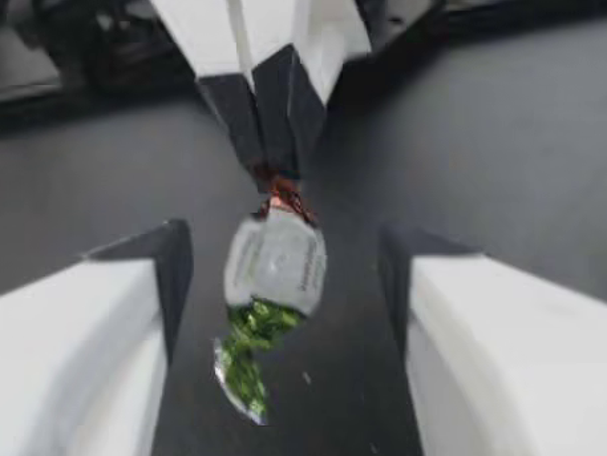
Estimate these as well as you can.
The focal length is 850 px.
Q: Less than 59 cm between the lens and the spot at x=181, y=356?
A: Yep
Q: Less than 30 cm between the lens and the spot at x=21, y=92?
A: Nope
Q: Less than 100 cm between the lens and the spot at x=485, y=118?
A: Yep
Q: Less than 30 cm between the lens and the spot at x=516, y=193?
A: Nope
Q: Less than 120 cm between the lens and the spot at x=19, y=120?
A: Yep
Q: Less than 100 cm between the lens and the spot at x=542, y=37?
A: Yep
Q: What's the z-distance of the spot at x=191, y=335 from the camera? Tell me briefly.
A: 45.6 cm.
Q: Roughly how far is the spot at x=485, y=118 from the spot at x=19, y=120 in the actual scene? Tell me briefly.
A: Approximately 33.9 cm.
